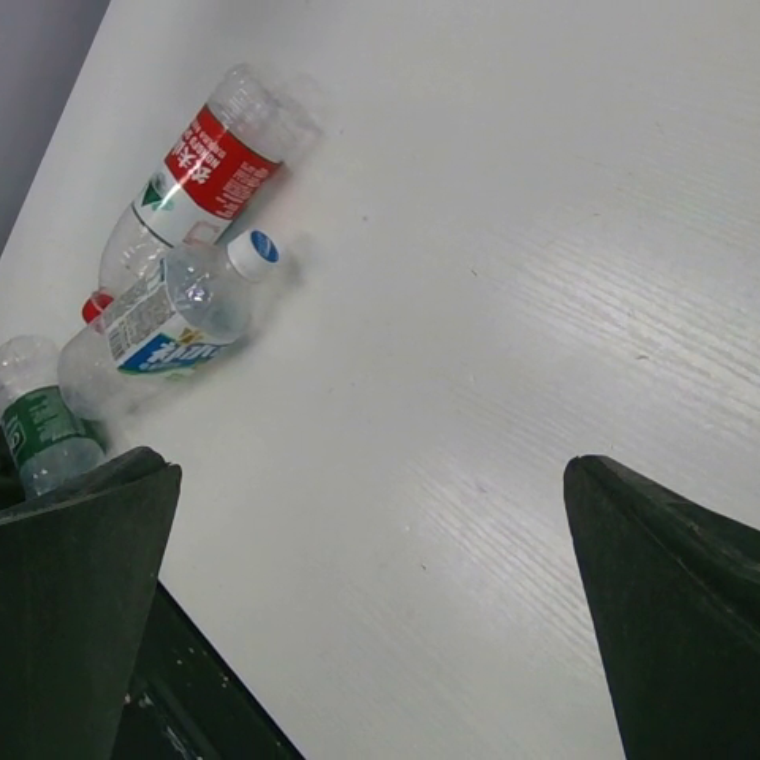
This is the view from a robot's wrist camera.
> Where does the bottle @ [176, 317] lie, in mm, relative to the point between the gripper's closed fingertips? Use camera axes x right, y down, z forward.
(-128, -57, 291)
